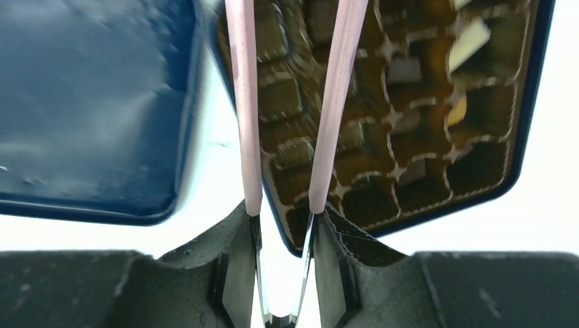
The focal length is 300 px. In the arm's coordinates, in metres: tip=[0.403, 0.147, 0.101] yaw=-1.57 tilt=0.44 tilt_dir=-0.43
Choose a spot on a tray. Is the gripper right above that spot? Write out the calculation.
Tray: pixel (99, 57)
Where the gripper would land: (272, 160)
Gap right in the picture ≈ -0.101 m
Gap up in the picture ≈ 0.057 m
Picture right, in the arm's axes = (cos(yaw), sin(yaw)) = (cos(-1.57), sin(-1.57)) = (0.001, -1.000)
Picture up, in the arm's axes = (-sin(yaw), cos(yaw)) = (1.000, 0.001)
Move = gap right * picture right + gap up * picture up = -0.101 * (0.001, -1.000) + 0.057 * (1.000, 0.001) = (0.057, 0.101) m
Target = tip + move = (0.403, 0.147) + (0.057, 0.101) = (0.460, 0.248) m
Distance to move = sqrt(0.057^2 + 0.101^2) = 0.116 m
Lined up (within 0.02 m)? 0.116 >= 0.02, so no
